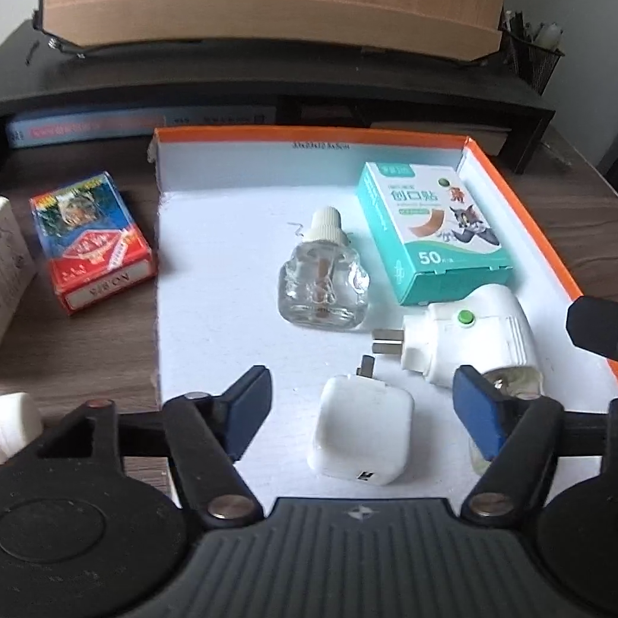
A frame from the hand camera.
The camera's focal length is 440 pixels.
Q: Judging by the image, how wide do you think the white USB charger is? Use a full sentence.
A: From the image, the width of the white USB charger is estimated at 39 mm.
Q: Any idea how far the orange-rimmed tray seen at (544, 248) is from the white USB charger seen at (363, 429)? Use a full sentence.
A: The actual distance between the orange-rimmed tray and the white USB charger is close to 159 mm.
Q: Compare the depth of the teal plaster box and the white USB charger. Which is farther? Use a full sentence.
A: Of the pair the teal plaster box and the white USB charger, the one farther out is the teal plaster box.
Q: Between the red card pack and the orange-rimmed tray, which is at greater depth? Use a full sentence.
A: Ranking the red card pack and the orange-rimmed tray by depth, the farther comes out as the orange-rimmed tray.
